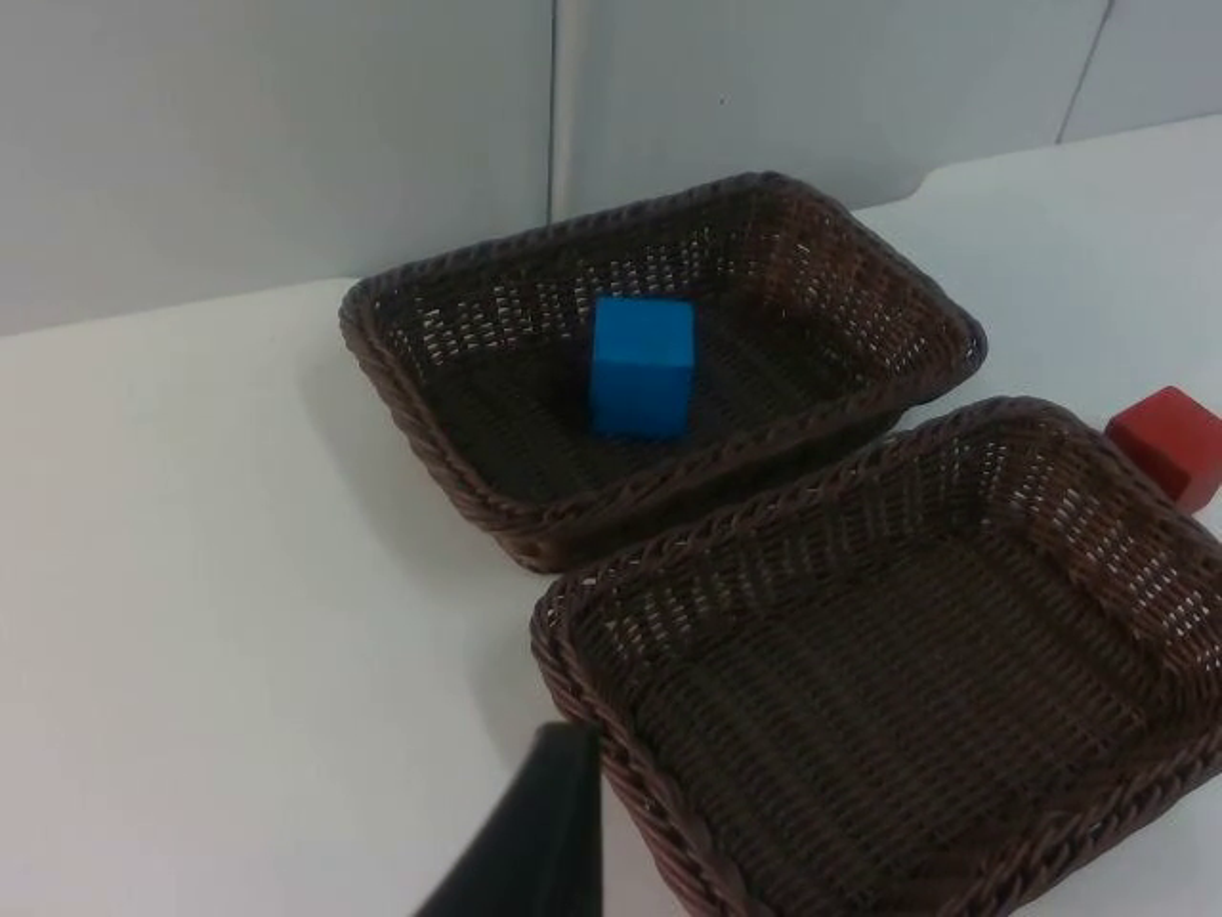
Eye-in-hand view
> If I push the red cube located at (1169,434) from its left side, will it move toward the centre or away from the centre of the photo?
away from the centre
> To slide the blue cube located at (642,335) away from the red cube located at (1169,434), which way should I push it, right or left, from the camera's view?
left
